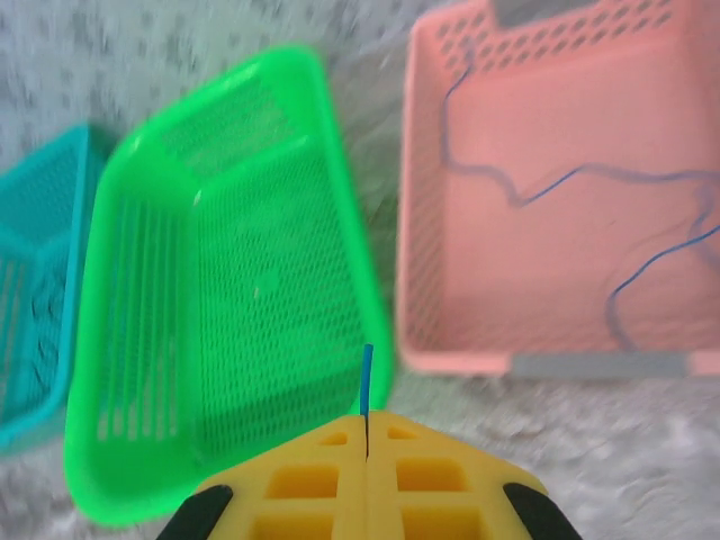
Question: What's the camera depth reading for the spot at pixel (475,246)? (in cm)
Answer: 35.2 cm

Question: I'd like the distance from the camera to the spot at pixel (270,484). (in cm)
Answer: 6.7 cm

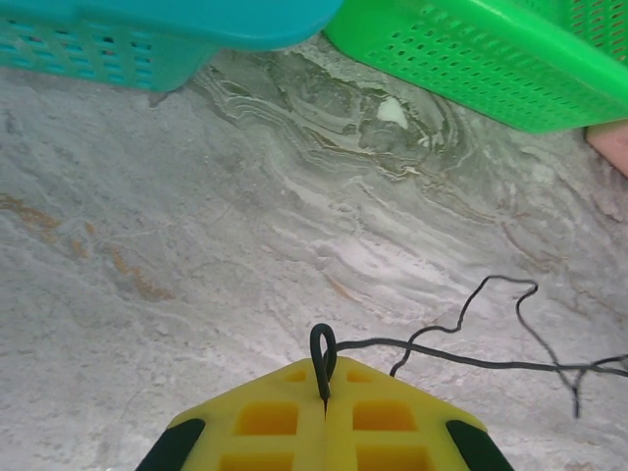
Question: What's the camera depth reading for the spot at pixel (144,163)? (in cm)
Answer: 17.3 cm

Question: I'd like the distance from the camera to the spot at pixel (243,297). (in cm)
Answer: 18.2 cm

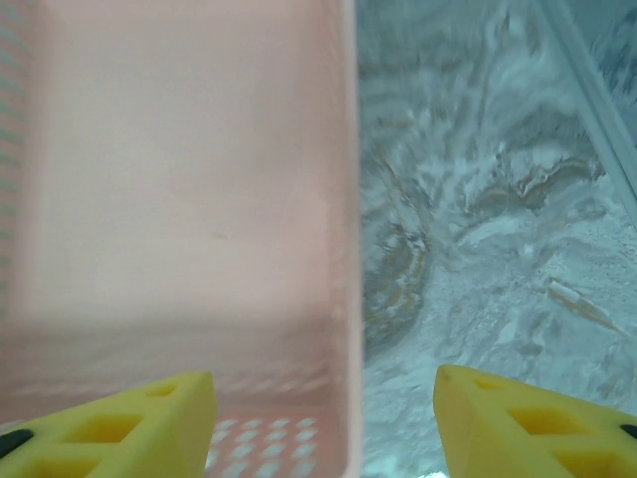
Question: What's the camera depth reading for the spot at pixel (545,280)? (in cm)
Answer: 24.5 cm

Question: I'd like the distance from the camera to the spot at pixel (21,324). (in cm)
Answer: 23.4 cm

